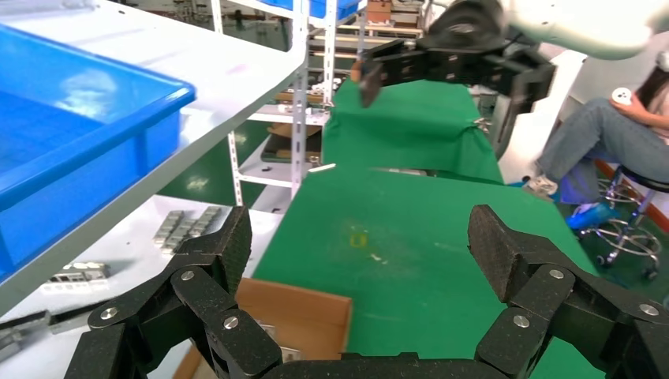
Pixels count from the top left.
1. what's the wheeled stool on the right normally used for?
It's for sitting on while working, and the wheels let you roll around.
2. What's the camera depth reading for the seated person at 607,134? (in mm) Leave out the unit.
1735
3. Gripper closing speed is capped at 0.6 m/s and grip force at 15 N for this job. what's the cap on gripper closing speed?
0.6 m/s
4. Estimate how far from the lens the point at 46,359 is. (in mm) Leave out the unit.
537
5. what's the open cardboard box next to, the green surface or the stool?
The green surface.
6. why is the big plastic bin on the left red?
It's not red, it's blue.
